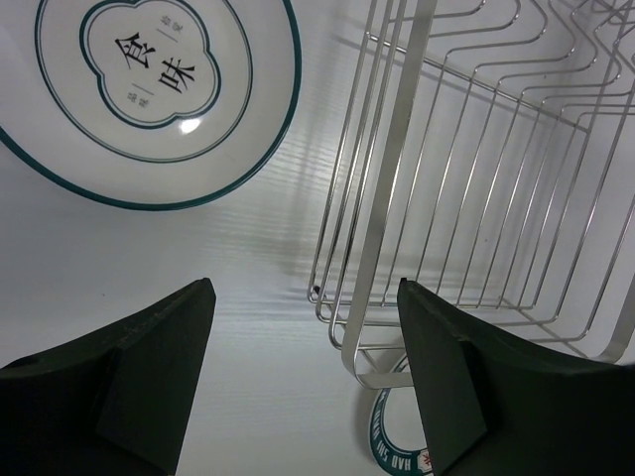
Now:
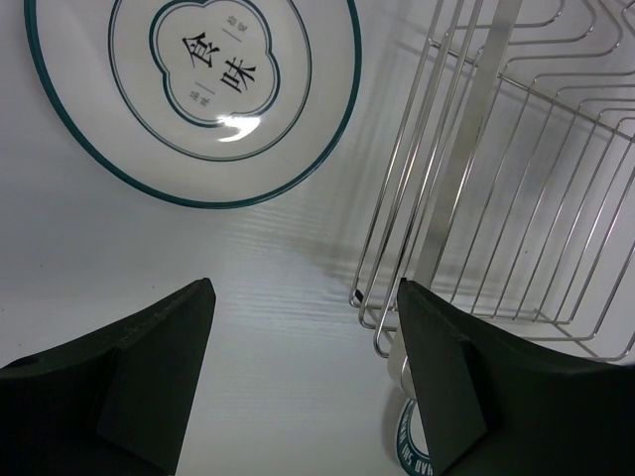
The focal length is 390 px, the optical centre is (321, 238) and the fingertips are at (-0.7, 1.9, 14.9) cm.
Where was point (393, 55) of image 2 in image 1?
[335, 50]
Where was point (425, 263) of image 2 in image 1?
[369, 255]
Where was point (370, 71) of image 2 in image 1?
[313, 67]
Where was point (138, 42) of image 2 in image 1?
[68, 44]
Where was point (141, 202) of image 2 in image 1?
[85, 209]
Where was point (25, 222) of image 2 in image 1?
out of view
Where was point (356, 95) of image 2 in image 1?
[299, 91]
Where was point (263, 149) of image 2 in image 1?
[208, 148]
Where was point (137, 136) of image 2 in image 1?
[74, 141]
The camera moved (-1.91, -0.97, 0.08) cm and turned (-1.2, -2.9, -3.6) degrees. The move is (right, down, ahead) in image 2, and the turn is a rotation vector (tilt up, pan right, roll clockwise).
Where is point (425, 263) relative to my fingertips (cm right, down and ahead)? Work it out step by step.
Match in image 1: (369, 255)
Lens distortion: small
With the camera's turn undone = (369, 255) rotated by (1.2, 2.9, 3.6) degrees = (388, 251)
Parallax in x = 388 - 425 = -37 px
Pixels from centre = 388 - 321 = 67 px
Depth = (focal length * move right - pixels from centre * move ahead) / parallax = (390 * (-1.91) - 67 * 0.08) / (-37) = (-744.9 - 5.36) / (-37) = -750.26 / (-37) = 20.3 cm
Right of the camera = (x - centre x) * depth / focal length = (425 - 321) * 20.3 / 390 = 5.4 cm
Down from the camera = (y - centre y) * depth / focal length = (263 - 238) * 20.3 / 390 = 1.3 cm
From the fingertips = (right, down, depth) - fingertips = (5.4, 1.3, 20.3) - (-0.7, 1.9, 14.9) = (6.1, -0.6, 5.4) cm
Between the fingers? no
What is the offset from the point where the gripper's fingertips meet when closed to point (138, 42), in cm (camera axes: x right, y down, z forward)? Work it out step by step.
Match in image 1: (68, 44)
Lens distortion: small
With the camera's turn undone = (68, 44) rotated by (1.2, 2.9, 3.6) degrees = (105, 25)
Parallax in x = 105 - 138 = -33 px
Pixels from centre = 105 - 321 = -216 px
Depth = (focal length * move right - pixels from centre * move ahead) / parallax = (390 * (-1.91) - (-216) * 0.08) / (-33) = (-744.9 - (-17.28)) / (-33) = -727.62 / (-33) = 22.0 cm
Right of the camera ≈ -10.5 cm
Down from the camera ≈ -11.2 cm
From the fingertips = (right, down, depth) - fingertips = (-10.5, -11.2, 22.0) - (-0.7, 1.9, 14.9) = (-9.8, -13.1, 7.1) cm
Between the fingers? no
